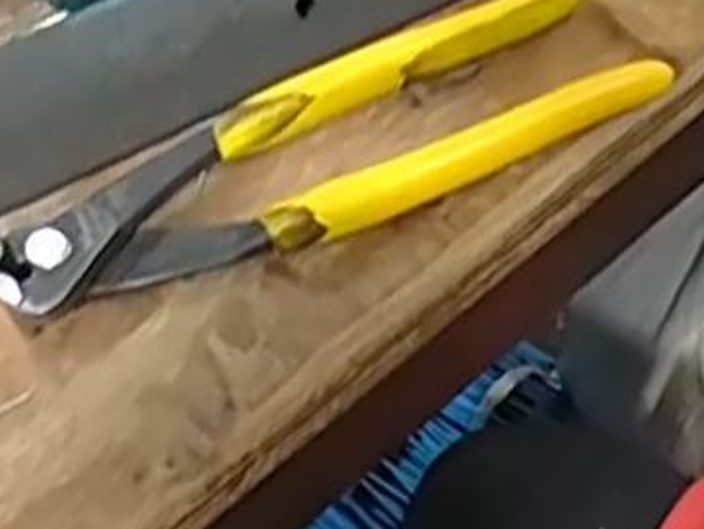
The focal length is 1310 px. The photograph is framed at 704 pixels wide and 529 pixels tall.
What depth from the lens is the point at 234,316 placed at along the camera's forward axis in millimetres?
298

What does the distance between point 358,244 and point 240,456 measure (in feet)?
0.20

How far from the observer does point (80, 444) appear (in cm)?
28.2

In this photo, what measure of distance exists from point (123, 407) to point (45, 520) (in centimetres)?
3.1

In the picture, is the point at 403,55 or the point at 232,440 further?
the point at 403,55

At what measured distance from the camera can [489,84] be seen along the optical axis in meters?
0.34

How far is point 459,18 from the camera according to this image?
33.3 centimetres

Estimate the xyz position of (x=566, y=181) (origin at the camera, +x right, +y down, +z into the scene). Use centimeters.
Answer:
(5.2, -2.0, 31.9)

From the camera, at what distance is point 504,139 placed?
0.32 metres

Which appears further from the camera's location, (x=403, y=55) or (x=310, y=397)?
(x=403, y=55)

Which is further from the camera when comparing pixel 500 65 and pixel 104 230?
pixel 500 65

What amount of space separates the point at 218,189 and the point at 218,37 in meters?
0.04

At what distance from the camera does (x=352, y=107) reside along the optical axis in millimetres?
330

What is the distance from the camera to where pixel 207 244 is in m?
0.31

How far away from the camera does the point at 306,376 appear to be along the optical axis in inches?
11.34

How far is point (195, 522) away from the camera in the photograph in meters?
0.28

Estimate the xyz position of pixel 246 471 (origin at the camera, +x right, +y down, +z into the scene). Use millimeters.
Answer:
(-23, 45, 283)

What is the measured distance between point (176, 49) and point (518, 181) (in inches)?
3.62

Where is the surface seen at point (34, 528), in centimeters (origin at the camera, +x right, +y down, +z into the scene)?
(-6.6, 5.5, 26.8)

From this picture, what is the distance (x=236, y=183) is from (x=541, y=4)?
0.295ft
